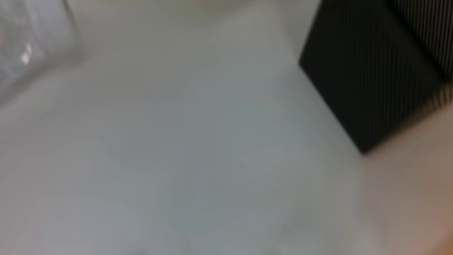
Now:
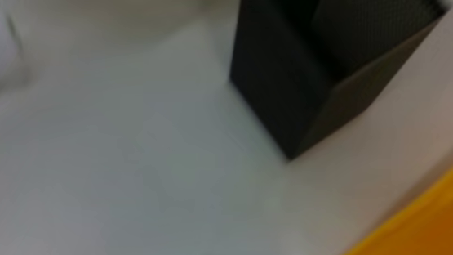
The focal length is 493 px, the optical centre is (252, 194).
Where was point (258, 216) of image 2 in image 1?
[331, 206]
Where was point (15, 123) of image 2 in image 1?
[65, 92]
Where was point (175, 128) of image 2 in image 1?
[241, 103]
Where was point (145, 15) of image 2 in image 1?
out of view
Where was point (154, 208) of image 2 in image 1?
[216, 194]
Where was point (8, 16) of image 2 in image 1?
out of view
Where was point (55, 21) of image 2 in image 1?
out of view
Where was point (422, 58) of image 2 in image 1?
out of view
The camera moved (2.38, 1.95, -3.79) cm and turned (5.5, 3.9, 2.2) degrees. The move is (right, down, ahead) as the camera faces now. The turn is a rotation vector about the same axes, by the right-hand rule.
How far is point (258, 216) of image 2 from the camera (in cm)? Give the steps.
Same point in image 1: (331, 206)
Lens distortion: small
With the camera's turn undone = (331, 206) rotated by (-5.5, -3.9, -2.2) degrees = (299, 251)
Shift in x = 299 - 258 = 41 px
Pixels from centre = 299 - 252 = 47 px
Depth = (focal length · move right - pixels from centre · move ahead) / shift = (493 · 2.38 - 47 · (-3.79)) / 41 = (1173.34 - (-178.13)) / 41 = 1351.47 / 41 = 33.0 cm
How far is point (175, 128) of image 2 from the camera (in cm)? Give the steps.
Same point in image 1: (241, 103)
Lens distortion: small
With the camera's turn undone = (241, 103) rotated by (-5.5, -3.9, -2.2) degrees = (205, 152)
Shift in x = 205 - 175 = 30 px
Pixels from centre = 205 - 252 = -47 px
Depth = (focal length · move right - pixels from centre · move ahead) / shift = (493 · 2.38 - (-47) · (-3.79)) / 30 = (1173.34 - 178.13) / 30 = 995.21 / 30 = 33.2 cm
